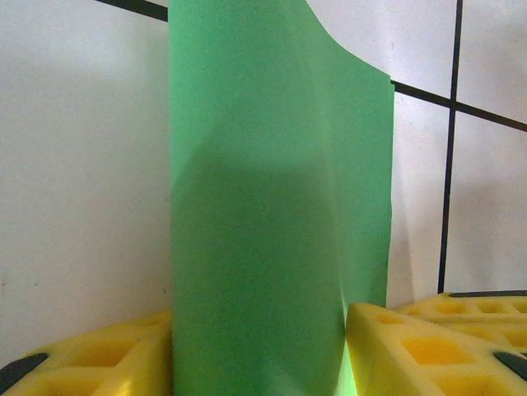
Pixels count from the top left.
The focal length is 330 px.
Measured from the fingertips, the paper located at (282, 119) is 5.6 cm away.
